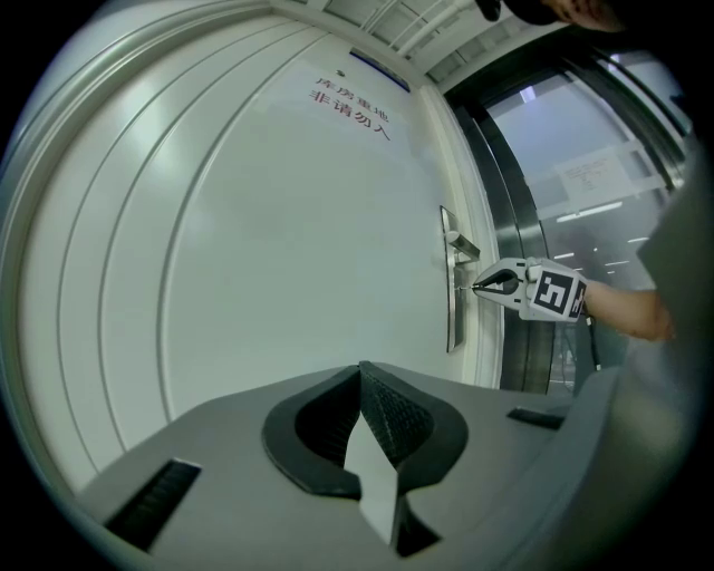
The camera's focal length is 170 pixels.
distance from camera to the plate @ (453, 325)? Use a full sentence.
The estimated depth of the plate @ (453, 325) from the camera is 0.323 m.
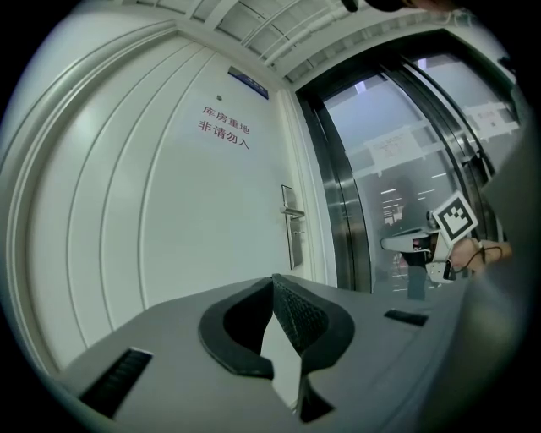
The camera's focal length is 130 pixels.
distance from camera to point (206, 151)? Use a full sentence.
The estimated depth of point (206, 151) from the camera is 0.312 m.
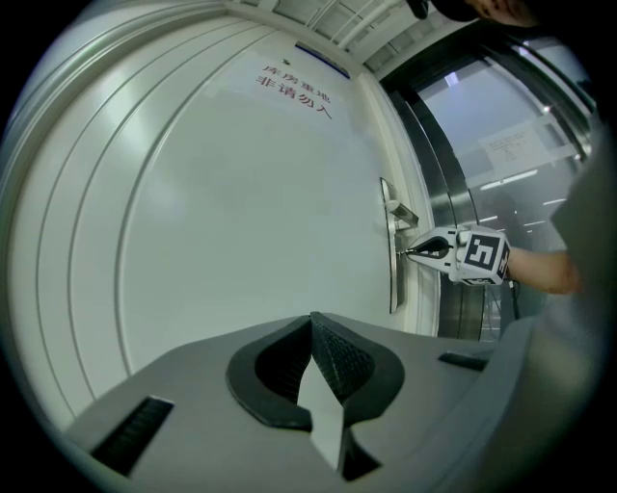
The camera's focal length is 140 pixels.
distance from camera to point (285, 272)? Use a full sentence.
The estimated depth of point (285, 272) from the camera is 0.173 m.
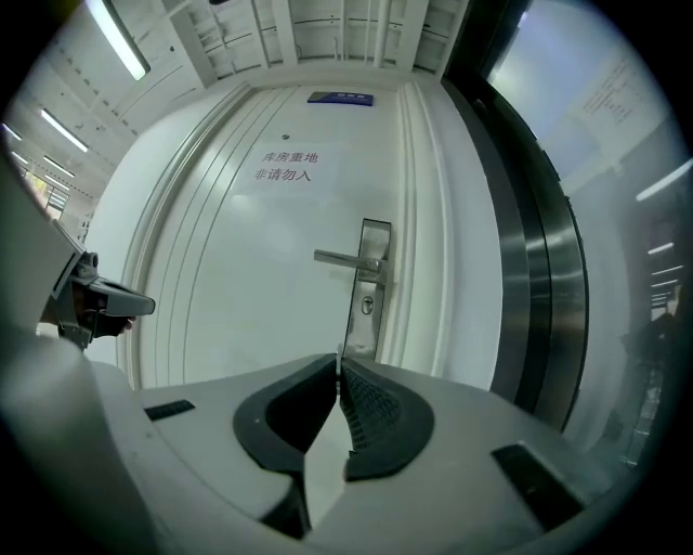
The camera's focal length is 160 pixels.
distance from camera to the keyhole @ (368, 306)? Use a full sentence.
The estimated depth of the keyhole @ (368, 306) from the camera is 0.350 m.
